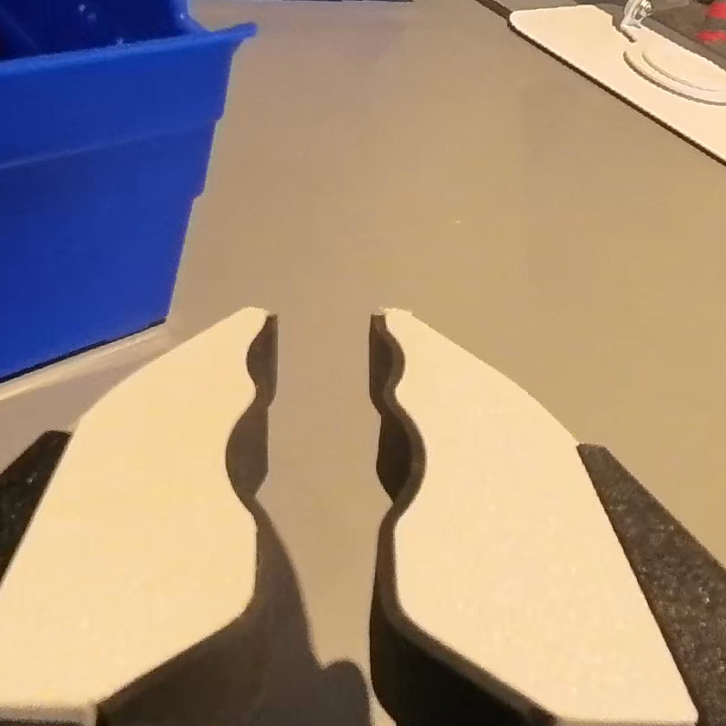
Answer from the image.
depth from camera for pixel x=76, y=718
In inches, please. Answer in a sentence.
The depth of pixel x=76, y=718 is 2.4 inches.
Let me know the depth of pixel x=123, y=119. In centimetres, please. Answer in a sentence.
Pixel x=123, y=119 sits 16.6 centimetres from the camera.
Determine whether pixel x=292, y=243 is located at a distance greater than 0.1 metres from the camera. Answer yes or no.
Yes
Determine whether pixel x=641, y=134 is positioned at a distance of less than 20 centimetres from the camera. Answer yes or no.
No
